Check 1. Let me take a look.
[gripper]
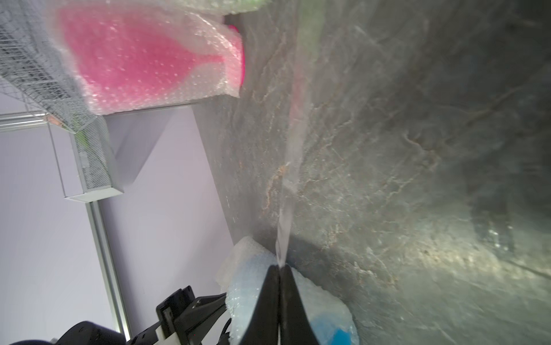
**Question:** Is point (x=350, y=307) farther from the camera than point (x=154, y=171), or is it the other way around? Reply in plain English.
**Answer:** Looks like point (x=154, y=171).

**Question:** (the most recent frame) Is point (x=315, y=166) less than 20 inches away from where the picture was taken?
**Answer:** yep

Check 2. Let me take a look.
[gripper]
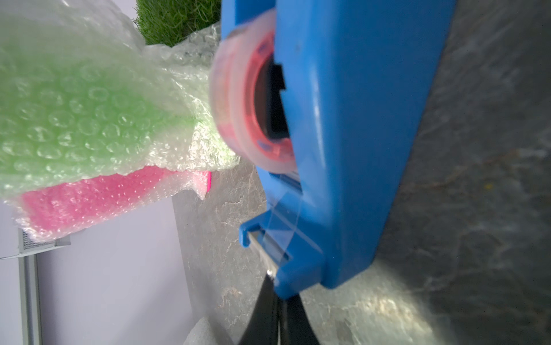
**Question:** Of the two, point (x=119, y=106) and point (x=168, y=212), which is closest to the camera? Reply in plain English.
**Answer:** Should be point (x=119, y=106).

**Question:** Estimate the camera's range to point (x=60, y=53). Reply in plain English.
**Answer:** 4.0 inches.

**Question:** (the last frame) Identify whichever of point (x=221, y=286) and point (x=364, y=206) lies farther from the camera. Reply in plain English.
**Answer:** That's point (x=221, y=286).

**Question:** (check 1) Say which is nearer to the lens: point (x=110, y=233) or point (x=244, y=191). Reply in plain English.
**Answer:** Point (x=244, y=191), I think.

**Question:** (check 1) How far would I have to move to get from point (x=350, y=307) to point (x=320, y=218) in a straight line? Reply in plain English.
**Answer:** They're about 3.3 inches apart.

